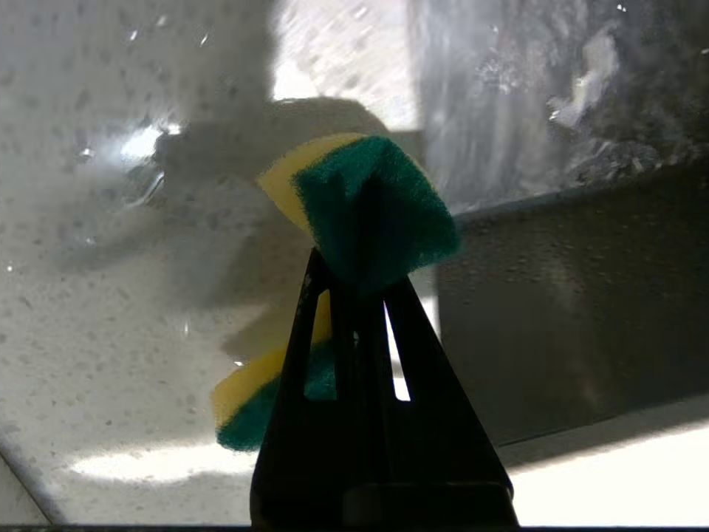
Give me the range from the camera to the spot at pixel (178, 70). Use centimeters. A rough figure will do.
The spot at pixel (178, 70) sits about 29 cm away.
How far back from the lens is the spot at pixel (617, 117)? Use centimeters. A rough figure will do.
39 cm from the camera.
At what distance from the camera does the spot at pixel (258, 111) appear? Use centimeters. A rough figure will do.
The spot at pixel (258, 111) sits about 31 cm away.
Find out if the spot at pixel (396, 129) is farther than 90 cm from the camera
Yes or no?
No
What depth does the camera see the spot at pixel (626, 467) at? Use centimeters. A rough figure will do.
22 cm.
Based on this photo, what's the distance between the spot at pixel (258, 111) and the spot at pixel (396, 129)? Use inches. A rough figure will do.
My estimate is 4 in.
